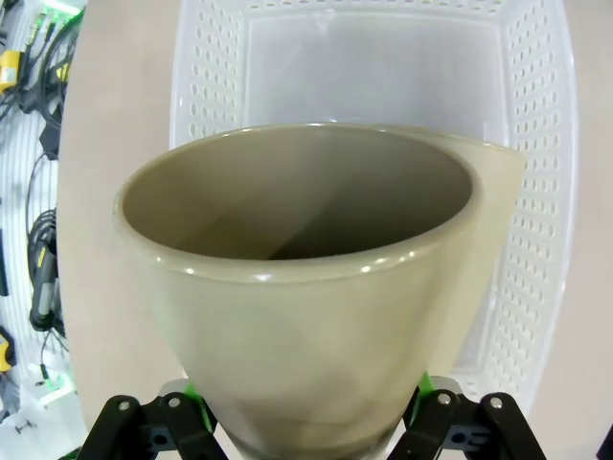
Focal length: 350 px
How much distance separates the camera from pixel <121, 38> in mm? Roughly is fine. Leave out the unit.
256

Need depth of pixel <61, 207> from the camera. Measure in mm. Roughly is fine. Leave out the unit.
297

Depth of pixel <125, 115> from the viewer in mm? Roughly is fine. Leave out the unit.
264

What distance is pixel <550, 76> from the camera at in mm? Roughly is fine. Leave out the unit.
140

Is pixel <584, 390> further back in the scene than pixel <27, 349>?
no

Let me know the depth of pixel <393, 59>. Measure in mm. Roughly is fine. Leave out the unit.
213

